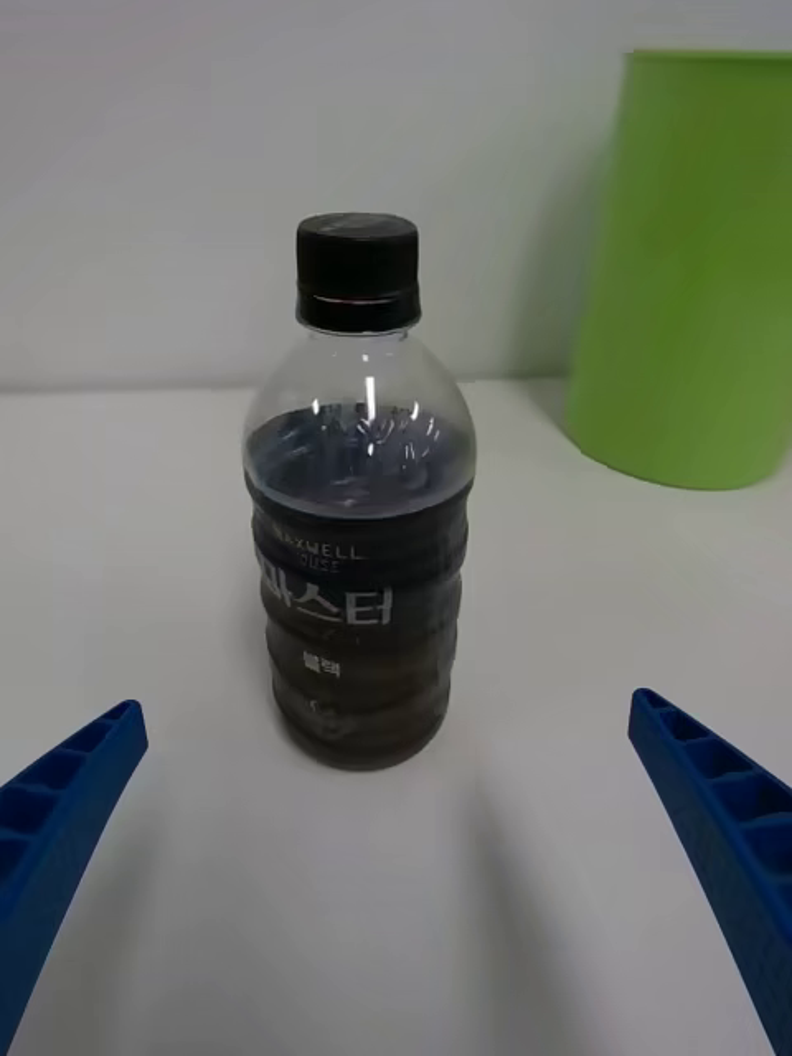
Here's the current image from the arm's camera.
Edge to edge, the bottle at <358, 504> spans 6 cm.
The camera sees the bottle at <358, 504> at a depth of 17 cm.
